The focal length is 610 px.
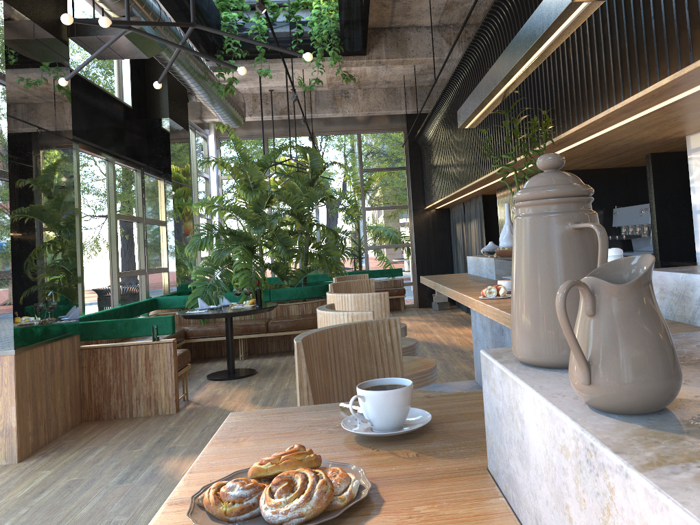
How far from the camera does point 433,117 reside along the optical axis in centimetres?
1007

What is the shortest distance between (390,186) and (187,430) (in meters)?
8.53

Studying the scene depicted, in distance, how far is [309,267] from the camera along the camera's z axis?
8.90 m

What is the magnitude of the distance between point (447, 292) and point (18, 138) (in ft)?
11.0

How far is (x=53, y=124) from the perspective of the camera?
5.21 meters

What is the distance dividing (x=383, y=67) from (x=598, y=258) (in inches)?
411

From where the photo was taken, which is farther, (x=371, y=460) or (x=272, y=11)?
(x=272, y=11)

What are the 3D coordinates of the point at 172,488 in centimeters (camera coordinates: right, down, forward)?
(-103, 131, 381)

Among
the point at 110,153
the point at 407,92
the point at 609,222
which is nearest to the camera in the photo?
the point at 609,222

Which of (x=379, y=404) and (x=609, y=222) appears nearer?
(x=379, y=404)

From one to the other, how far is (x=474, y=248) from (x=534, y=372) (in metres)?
9.60

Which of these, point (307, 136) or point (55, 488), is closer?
point (55, 488)

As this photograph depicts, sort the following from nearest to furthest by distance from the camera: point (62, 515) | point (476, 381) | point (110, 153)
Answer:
point (62, 515) → point (476, 381) → point (110, 153)

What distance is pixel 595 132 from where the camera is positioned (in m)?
4.01

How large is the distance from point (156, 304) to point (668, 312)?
7.50 metres

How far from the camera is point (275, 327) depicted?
7959 mm

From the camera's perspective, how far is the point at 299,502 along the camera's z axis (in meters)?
0.67

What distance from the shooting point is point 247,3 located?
8.57 meters

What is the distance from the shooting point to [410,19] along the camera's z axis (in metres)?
8.18

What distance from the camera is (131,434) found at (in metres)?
5.04

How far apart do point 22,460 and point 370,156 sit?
30.4 ft

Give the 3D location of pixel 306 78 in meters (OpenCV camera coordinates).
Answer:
(-0.80, -3.33, 10.94)

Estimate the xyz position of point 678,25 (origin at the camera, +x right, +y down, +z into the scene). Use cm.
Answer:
(152, -110, 263)
